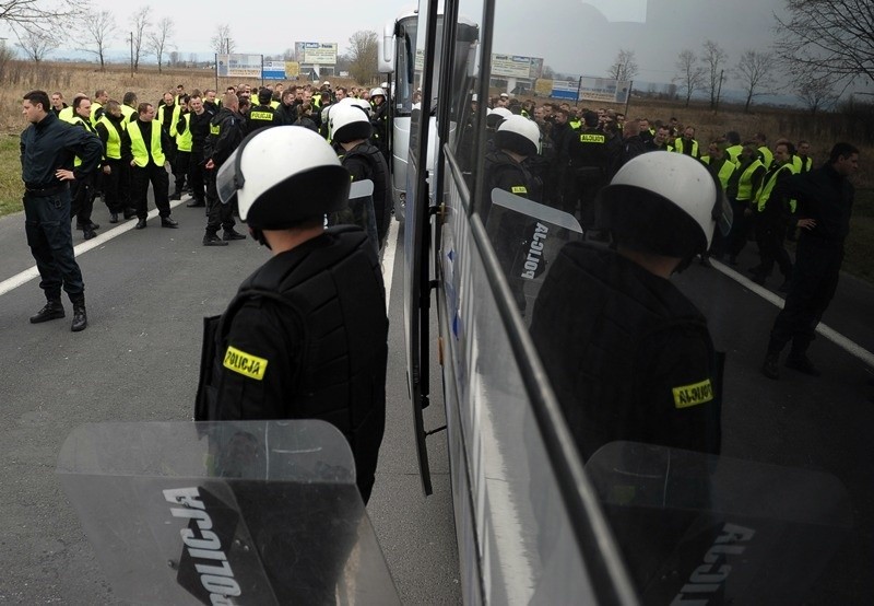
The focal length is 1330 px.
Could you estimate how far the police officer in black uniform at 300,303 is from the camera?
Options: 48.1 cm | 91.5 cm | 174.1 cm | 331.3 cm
331.3 cm
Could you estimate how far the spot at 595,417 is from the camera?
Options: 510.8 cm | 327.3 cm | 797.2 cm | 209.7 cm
209.7 cm
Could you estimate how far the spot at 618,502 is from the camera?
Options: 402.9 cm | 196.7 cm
196.7 cm
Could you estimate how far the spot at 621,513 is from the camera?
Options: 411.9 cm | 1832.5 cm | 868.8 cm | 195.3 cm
195.3 cm
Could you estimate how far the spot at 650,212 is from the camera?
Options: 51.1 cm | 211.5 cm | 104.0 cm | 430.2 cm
211.5 cm
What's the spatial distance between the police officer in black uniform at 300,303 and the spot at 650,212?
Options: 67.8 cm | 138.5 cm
138.5 cm
